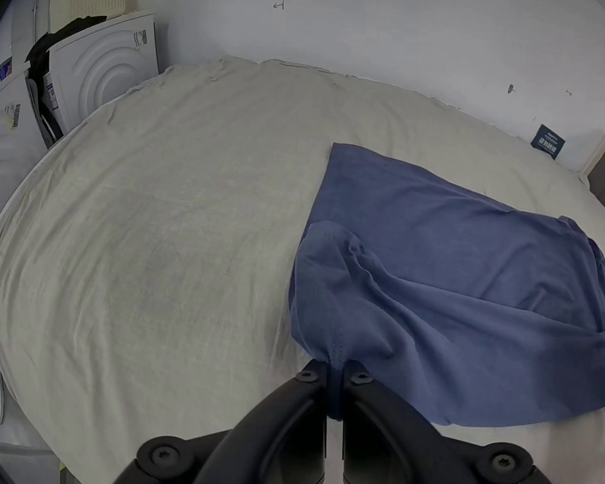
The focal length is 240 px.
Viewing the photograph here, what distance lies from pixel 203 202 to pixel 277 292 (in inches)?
5.54

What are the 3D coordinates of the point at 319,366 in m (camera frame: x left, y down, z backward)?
(-0.006, 0.056, -0.097)

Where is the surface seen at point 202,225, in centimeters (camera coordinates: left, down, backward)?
(10.5, -1.8, -23.7)

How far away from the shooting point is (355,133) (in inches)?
14.32

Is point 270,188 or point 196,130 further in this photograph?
point 196,130

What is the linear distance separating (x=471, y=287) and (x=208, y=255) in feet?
0.872

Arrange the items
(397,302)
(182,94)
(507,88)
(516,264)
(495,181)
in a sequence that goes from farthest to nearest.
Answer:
1. (507,88)
2. (182,94)
3. (495,181)
4. (516,264)
5. (397,302)

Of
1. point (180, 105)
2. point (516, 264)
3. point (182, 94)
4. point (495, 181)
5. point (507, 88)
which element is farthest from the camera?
point (507, 88)

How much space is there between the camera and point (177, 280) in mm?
199

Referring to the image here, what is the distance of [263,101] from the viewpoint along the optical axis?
444 mm

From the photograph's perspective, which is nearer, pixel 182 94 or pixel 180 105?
pixel 180 105

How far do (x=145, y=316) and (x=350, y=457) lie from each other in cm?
19.2

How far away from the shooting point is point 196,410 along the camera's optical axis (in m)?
0.136

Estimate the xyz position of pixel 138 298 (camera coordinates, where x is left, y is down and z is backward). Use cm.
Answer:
(15.4, 4.9, -18.5)

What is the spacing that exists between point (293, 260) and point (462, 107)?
1003mm

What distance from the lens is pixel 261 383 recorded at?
152 millimetres

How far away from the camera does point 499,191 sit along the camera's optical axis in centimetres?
31.7

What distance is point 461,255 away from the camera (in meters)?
0.224

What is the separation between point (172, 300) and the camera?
0.188m

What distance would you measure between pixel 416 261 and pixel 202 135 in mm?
366

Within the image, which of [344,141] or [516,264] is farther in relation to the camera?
[344,141]

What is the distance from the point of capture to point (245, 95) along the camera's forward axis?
1.542 ft

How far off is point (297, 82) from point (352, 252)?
0.567 meters
